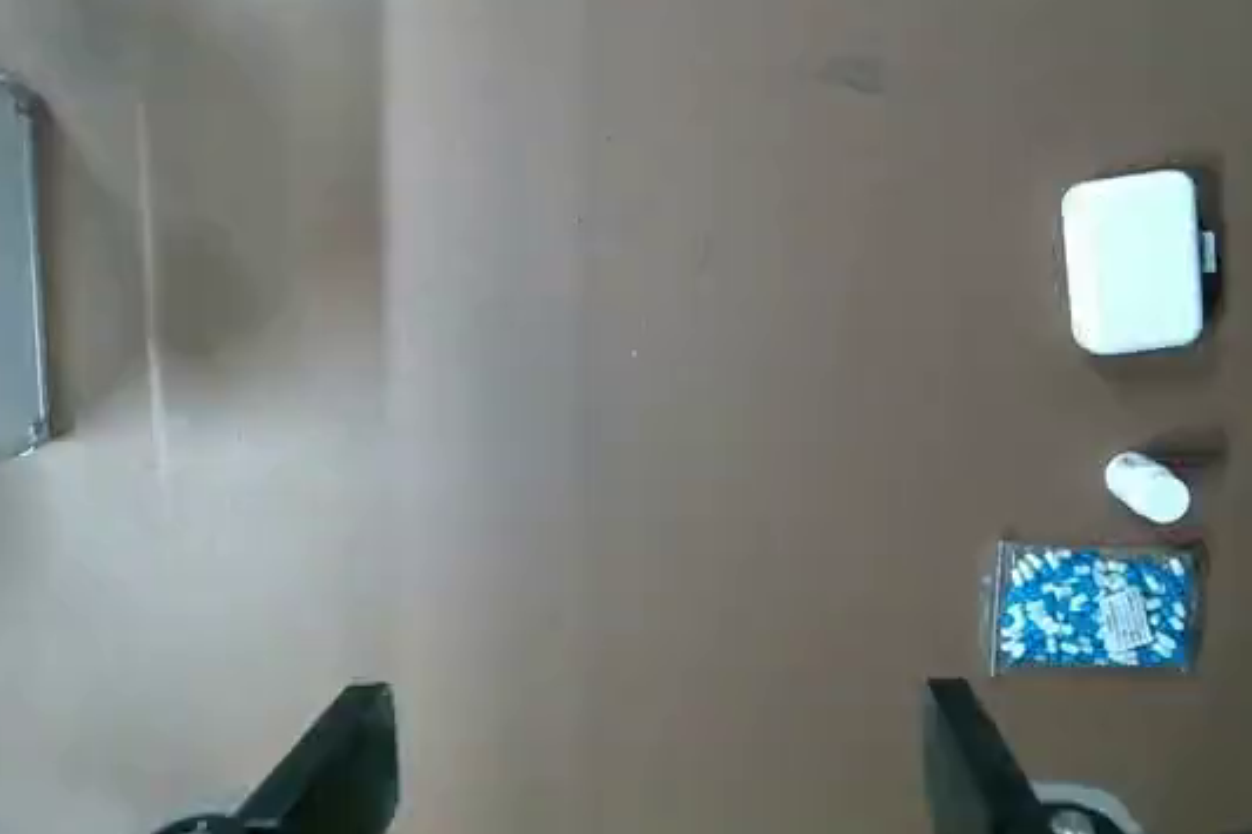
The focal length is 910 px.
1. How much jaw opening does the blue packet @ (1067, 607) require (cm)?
roughly 8.5 cm
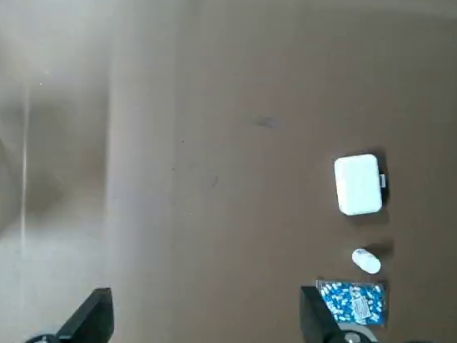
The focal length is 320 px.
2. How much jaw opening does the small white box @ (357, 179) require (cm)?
roughly 7.8 cm
